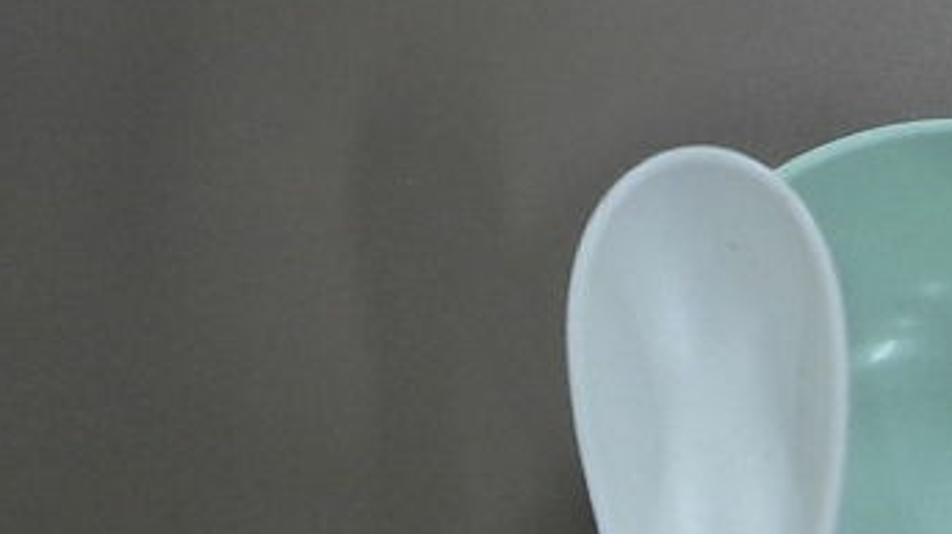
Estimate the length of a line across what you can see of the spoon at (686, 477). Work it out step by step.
Actual span: about 3.4 cm
Opposite edges: (589, 481), (843, 473)
Apparent span = sqrt((843 - 589)^2 + (481 - 473)^2) = 254 px
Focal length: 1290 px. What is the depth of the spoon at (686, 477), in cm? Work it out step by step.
Distance = focal length * actual span / apparent span = 1290 * 3.4 / 254 = 17.3 cm
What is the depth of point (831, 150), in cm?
23.3
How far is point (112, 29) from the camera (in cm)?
30.2
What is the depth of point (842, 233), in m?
0.248
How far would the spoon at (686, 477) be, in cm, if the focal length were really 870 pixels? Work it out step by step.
Distance = focal length * actual span / apparent span = 870 * 3.4 / 254 = 11.6 cm
